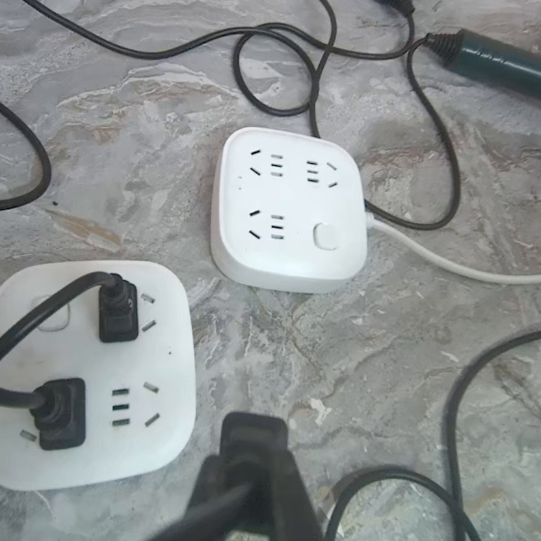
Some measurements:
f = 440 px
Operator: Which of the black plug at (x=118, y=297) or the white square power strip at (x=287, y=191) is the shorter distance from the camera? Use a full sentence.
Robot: Measured from the camera, the closer of the black plug at (x=118, y=297) and the white square power strip at (x=287, y=191) is the black plug.
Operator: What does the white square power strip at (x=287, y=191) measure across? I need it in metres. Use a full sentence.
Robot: The width across the white square power strip at (x=287, y=191) works out to 0.097 m.
